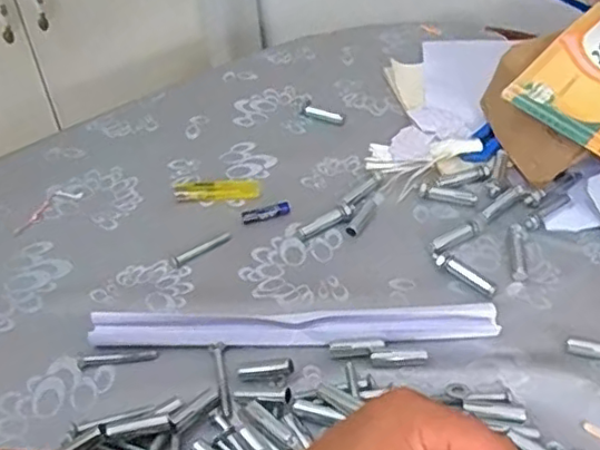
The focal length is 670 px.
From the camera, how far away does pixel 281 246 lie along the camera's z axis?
1.842ft

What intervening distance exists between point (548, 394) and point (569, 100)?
0.265 metres

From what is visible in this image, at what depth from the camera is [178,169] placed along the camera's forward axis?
64.0cm

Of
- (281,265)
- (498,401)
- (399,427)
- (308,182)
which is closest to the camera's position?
(399,427)

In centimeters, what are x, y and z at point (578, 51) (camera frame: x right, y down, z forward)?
(25.6, -15.9, 60.7)

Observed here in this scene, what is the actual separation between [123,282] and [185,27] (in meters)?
0.906

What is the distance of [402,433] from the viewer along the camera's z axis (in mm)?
272

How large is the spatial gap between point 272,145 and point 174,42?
0.757 metres

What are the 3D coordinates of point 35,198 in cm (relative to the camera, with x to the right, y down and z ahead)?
(-24.1, -2.4, 60.9)

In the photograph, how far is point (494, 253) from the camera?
0.544 meters

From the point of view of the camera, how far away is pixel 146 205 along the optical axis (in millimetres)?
607

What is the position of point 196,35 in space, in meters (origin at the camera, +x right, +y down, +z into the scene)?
(-0.209, -0.385, 1.344)

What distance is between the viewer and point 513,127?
2.009 ft

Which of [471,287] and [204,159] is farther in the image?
[204,159]

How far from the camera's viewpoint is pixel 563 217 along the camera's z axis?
567mm

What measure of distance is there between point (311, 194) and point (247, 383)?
0.205m

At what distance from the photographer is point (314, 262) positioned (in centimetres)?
55.1

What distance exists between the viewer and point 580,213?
56.8 centimetres

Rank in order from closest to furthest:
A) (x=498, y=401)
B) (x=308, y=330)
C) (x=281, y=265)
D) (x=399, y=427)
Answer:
(x=399, y=427)
(x=498, y=401)
(x=308, y=330)
(x=281, y=265)

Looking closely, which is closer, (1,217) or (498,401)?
(498,401)

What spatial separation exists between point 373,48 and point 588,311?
403 mm

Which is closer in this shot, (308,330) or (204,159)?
(308,330)

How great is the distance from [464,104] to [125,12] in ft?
2.662
